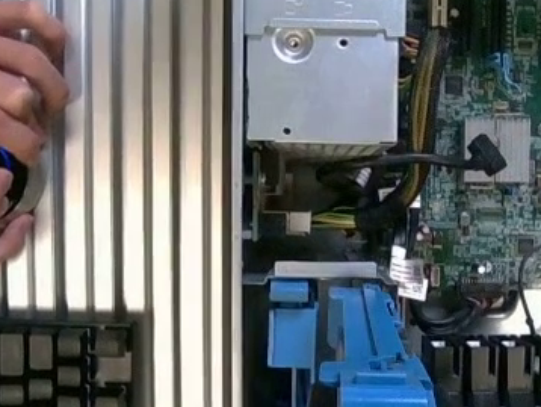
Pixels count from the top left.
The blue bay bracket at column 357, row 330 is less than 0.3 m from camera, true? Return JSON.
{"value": true}

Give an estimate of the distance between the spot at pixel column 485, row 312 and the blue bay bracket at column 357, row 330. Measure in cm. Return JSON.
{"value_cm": 26.0}

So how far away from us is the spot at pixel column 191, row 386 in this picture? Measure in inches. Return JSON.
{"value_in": 16.5}

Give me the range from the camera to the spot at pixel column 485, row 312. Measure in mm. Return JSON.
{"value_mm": 393}

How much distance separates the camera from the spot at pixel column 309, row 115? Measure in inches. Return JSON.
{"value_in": 9.8}

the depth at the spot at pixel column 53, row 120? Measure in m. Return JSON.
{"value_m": 0.427}

